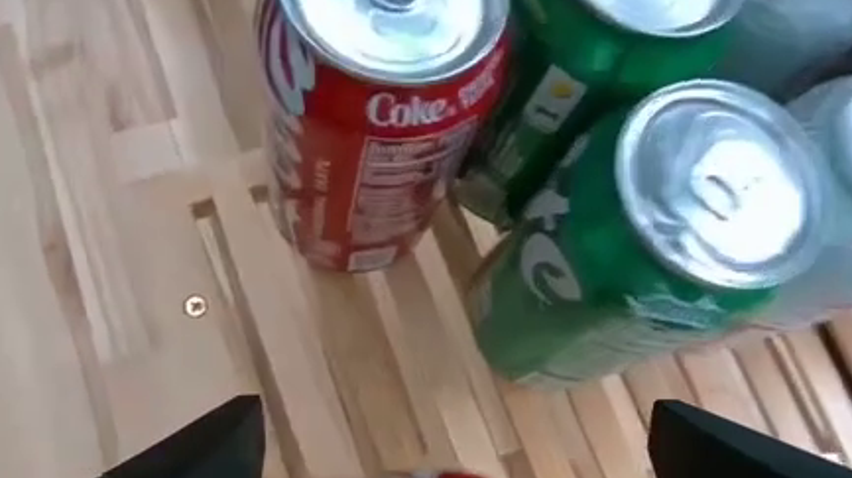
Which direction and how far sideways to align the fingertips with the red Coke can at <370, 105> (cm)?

2.1 cm left

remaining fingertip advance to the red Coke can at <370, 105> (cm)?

5.8 cm

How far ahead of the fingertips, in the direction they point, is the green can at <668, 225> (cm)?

4.2 cm

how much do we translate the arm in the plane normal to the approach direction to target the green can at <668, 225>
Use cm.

4.5 cm right, then 2.5 cm up

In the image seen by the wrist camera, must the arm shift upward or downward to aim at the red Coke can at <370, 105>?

Up

